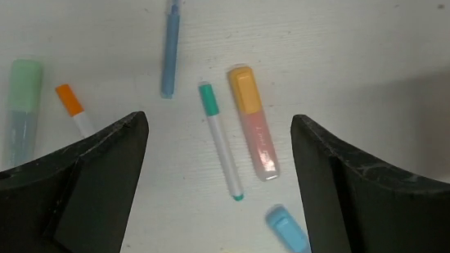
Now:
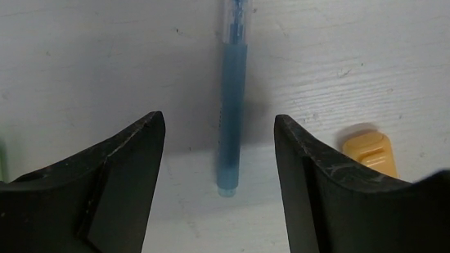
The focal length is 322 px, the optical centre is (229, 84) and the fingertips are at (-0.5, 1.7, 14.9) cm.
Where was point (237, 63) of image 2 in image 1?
[175, 23]
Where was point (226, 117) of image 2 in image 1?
[168, 51]
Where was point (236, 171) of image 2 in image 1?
[172, 83]
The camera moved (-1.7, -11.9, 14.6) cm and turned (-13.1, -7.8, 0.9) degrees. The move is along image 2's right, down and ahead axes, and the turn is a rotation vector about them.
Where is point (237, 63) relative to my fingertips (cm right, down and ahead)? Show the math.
Match in image 1: (175, 23)
Lens distortion: small
Corrected for the turn = (175, 23) rotated by (13.1, 7.8, -0.9) degrees = (216, -56)
Shift in y = -56 - 63 = -119 px
Pixels from centre = -56 - 84 = -140 px
Depth = (focal length * move down - pixels from centre * move ahead) / shift = (322 * (-11.9) - (-140) * 14.6) / (-119) = (-3831.8 - (-2044)) / (-119) = -1787.8 / (-119) = 15.0 cm
Right of the camera = (x - centre x) * depth / focal length = (237 - 229) * 15.0 / 322 = 0.4 cm
Down from the camera = (y - centre y) * depth / focal length = (63 - 84) * 15.0 / 322 = -1.0 cm
From the fingertips = (right, down, depth) - fingertips = (0.4, -1.0, 15.0) - (-0.5, 1.7, 14.9) = (0.9, -2.7, 0.1) cm
Is that point where the fingertips would close? no
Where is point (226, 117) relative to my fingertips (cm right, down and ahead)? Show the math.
Match in image 1: (168, 51)
Lens distortion: small
Corrected for the turn = (168, 51) rotated by (13.1, 7.8, -0.9) degrees = (210, -25)
Shift in y = -25 - 117 = -142 px
Pixels from centre = -25 - 84 = -109 px
Depth = (focal length * move down - pixels from centre * move ahead) / shift = (322 * (-11.9) - (-109) * 14.6) / (-142) = (-3831.8 - (-1591.4)) / (-142) = -2240.4 / (-142) = 15.8 cm
Right of the camera = (x - centre x) * depth / focal length = (226 - 229) * 15.8 / 322 = -0.1 cm
Down from the camera = (y - centre y) * depth / focal length = (117 - 84) * 15.8 / 322 = 1.6 cm
From the fingertips = (right, down, depth) - fingertips = (-0.1, 1.6, 15.8) - (-0.5, 1.7, 14.9) = (0.4, -0.1, 0.9) cm
Is that point where the fingertips would close? maybe
